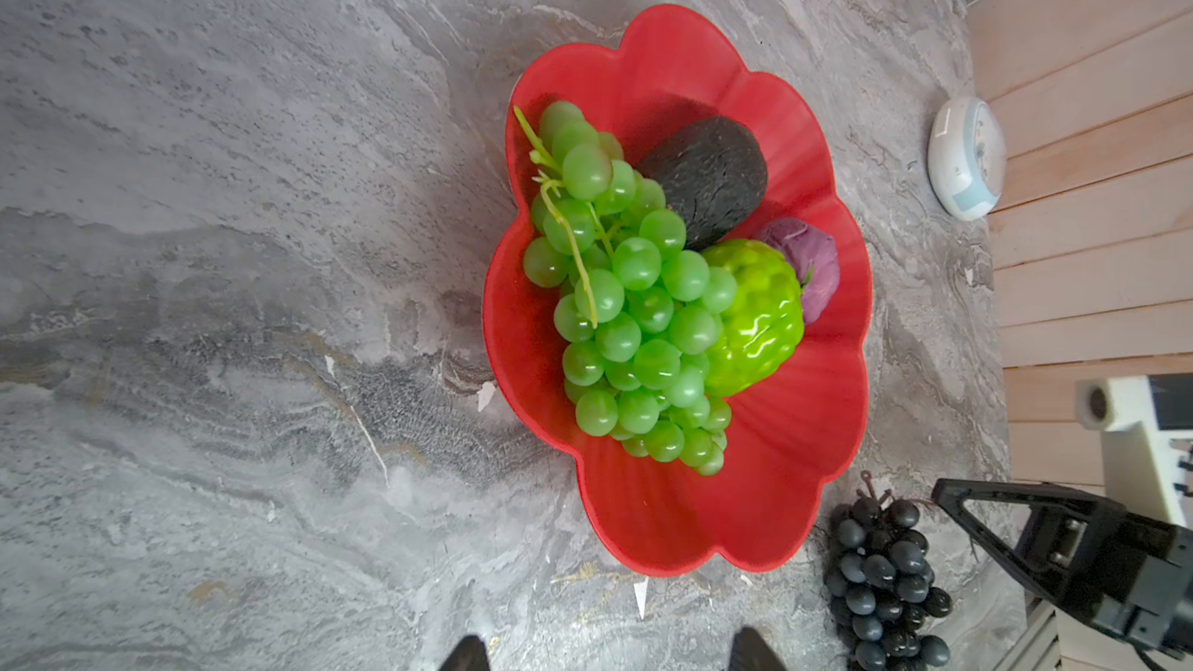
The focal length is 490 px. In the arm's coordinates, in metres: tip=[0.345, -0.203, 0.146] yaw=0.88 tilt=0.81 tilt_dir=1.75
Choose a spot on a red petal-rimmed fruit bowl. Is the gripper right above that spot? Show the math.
Red petal-rimmed fruit bowl: at (667, 516)
Where the gripper would land: (436, 540)
Error right in the picture ≈ 0.098 m
Error up in the picture ≈ 0.004 m
Picture right, in the arm's axes = (cos(yaw), sin(yaw)) = (cos(0.88), sin(0.88)) = (0.637, 0.771)
Picture up, in the arm's axes = (-sin(yaw), cos(yaw)) = (-0.771, 0.637)
Move = error right · picture right + error up · picture up = 0.098 · (0.637, 0.771) + 0.004 · (-0.771, 0.637) = (0.059, 0.078) m
Goal = tip + move = (0.345, -0.203) + (0.059, 0.078) = (0.404, -0.125) m
Length of the move = √(0.059² + 0.078²) = 0.098 m
Lined up (within 0.02 m)? 0.098 ≥ 0.02, so no
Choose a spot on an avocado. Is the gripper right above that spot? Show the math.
Avocado: at (705, 164)
Where the gripper would land: (436, 540)
Error right in the picture ≈ 0.098 m
Error up in the picture ≈ 0.155 m
Picture right, in the arm's axes = (cos(yaw), sin(yaw)) = (cos(0.88), sin(0.88)) = (0.637, 0.771)
Picture up, in the arm's axes = (-sin(yaw), cos(yaw)) = (-0.771, 0.637)
Move = error right · picture right + error up · picture up = 0.098 · (0.637, 0.771) + 0.155 · (-0.771, 0.637) = (-0.057, 0.174) m
Goal = tip + move = (0.345, -0.203) + (-0.057, 0.174) = (0.288, -0.029) m
Length of the move = √((-0.057)² + 0.174²) = 0.183 m
Lined up (within 0.02 m)? 0.183 ≥ 0.02, so no
